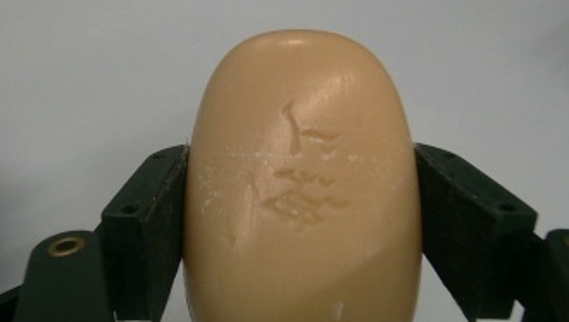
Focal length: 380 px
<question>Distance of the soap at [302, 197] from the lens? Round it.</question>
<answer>It's roughly 8 centimeters from the lens.</answer>
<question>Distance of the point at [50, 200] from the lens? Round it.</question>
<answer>It's roughly 20 centimeters from the lens.</answer>
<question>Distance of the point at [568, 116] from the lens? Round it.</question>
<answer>It's roughly 29 centimeters from the lens.</answer>
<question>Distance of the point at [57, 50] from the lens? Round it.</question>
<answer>It's roughly 27 centimeters from the lens.</answer>
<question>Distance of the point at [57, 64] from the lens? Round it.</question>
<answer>It's roughly 26 centimeters from the lens.</answer>
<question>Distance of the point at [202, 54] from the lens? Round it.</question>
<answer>It's roughly 28 centimeters from the lens.</answer>
